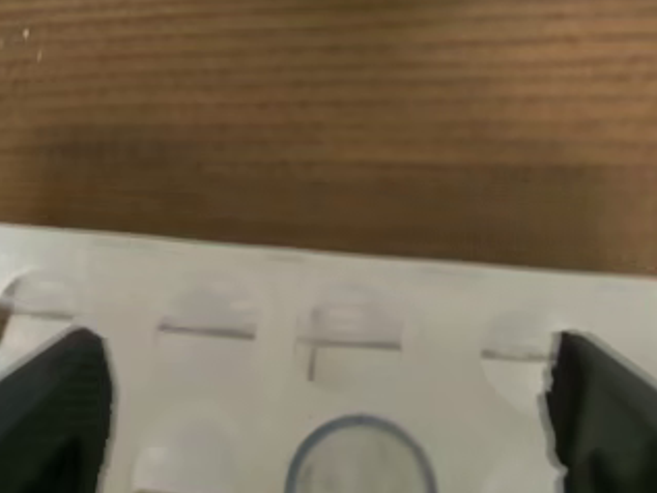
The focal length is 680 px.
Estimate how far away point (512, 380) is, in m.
0.120
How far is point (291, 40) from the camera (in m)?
0.253
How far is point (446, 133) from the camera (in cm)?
23.7
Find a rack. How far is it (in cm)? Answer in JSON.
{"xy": [289, 324], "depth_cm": 12.4}
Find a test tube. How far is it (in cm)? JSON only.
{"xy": [361, 475], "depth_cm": 11.8}
